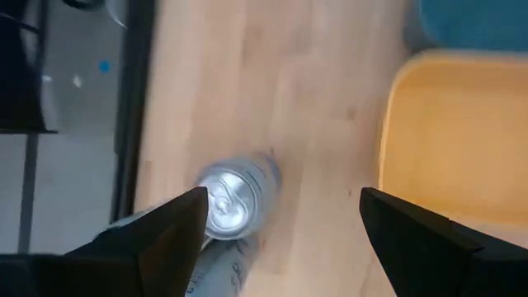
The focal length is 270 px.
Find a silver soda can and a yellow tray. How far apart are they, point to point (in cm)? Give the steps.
Silver soda can: pixel (241, 180), depth ~ 19.9 cm
Yellow tray: pixel (454, 152), depth ~ 28.4 cm
Gap across the image ~ 22.1 cm
Depth gap = 28.4 - 19.9 = 8.5 cm
Straight-line distance = sqrt(gap across the image**2 + depth gap**2) = sqrt(22.1**2 + 8.5**2) = 23.7 cm
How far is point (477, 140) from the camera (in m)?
0.279
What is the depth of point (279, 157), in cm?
31.4
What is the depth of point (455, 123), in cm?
28.2
